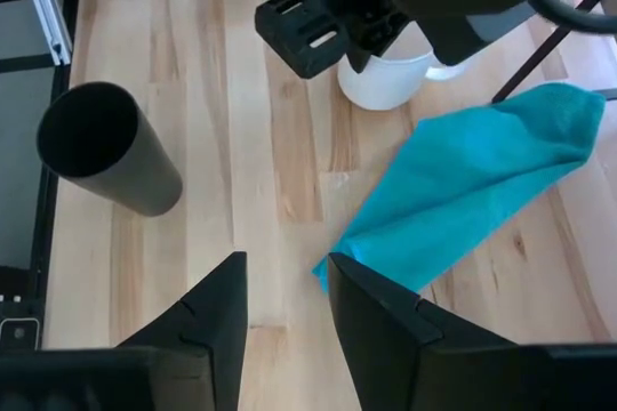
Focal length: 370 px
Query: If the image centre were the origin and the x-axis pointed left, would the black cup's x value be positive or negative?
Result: positive
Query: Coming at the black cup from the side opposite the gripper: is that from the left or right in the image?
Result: left
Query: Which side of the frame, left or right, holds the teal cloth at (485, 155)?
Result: right
